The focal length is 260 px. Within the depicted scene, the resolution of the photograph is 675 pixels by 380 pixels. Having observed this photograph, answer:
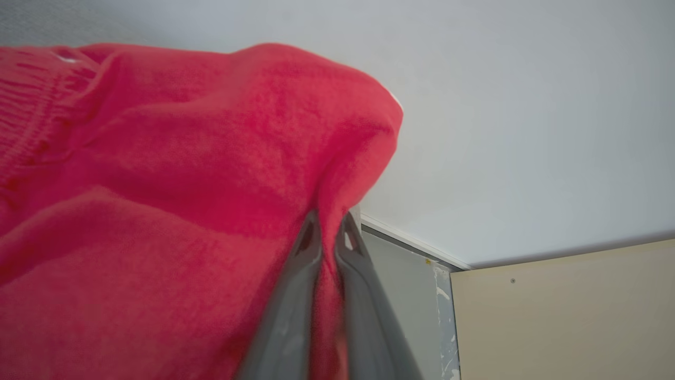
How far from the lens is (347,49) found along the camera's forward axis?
302 millimetres

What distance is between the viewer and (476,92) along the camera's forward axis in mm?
334

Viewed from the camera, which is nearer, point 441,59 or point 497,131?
point 441,59

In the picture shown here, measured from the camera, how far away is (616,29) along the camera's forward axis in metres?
0.253

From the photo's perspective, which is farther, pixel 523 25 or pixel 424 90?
pixel 424 90

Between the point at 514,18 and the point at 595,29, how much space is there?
0.296 feet

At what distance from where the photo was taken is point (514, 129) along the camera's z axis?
14.74 inches

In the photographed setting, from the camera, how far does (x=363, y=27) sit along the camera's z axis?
281 mm

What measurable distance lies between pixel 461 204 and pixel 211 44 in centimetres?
50.2

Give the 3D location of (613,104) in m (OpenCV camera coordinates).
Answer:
(0.358, -0.139, 0.318)

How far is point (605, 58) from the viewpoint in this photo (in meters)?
0.279

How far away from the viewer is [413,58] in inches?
12.03

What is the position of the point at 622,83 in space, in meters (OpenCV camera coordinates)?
(0.350, -0.157, 0.297)

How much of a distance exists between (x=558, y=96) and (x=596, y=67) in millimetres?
46

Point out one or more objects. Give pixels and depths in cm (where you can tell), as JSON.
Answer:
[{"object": "beige panel", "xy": [569, 317]}, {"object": "white wall", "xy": [527, 132], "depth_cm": 37.5}, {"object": "garment", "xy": [174, 200]}]

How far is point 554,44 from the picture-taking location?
0.276 metres

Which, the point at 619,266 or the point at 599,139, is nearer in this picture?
the point at 599,139

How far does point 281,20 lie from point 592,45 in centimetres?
34.7
